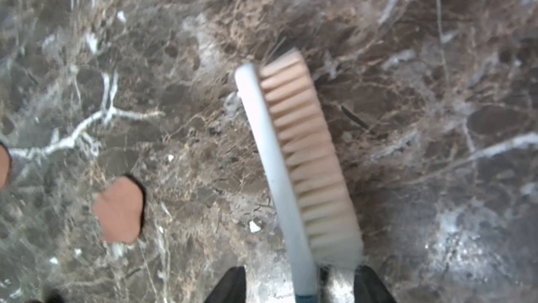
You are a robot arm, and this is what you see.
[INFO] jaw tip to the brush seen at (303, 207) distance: 27 mm
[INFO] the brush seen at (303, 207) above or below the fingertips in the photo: above
